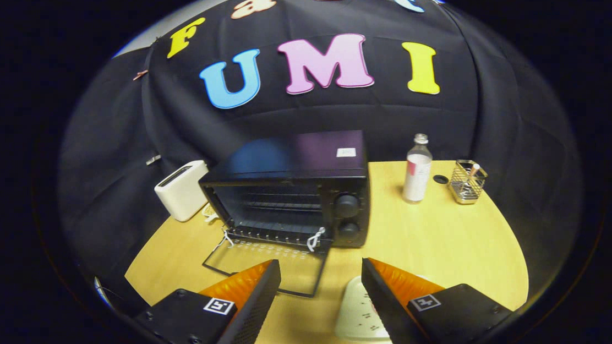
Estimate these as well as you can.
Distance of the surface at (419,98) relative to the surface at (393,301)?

83 centimeters

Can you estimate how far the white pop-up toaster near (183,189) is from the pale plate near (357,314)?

61 centimeters

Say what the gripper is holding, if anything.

nothing

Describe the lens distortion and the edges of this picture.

The picture has a wide fisheye view that curves the scene and fades to black at the edges.

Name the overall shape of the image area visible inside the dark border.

rounded, like an oval

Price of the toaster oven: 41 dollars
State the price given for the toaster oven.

The toaster oven costs 41 dollars.

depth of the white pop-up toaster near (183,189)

50 centimeters

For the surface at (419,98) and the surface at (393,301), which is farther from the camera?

The surface at (419,98)

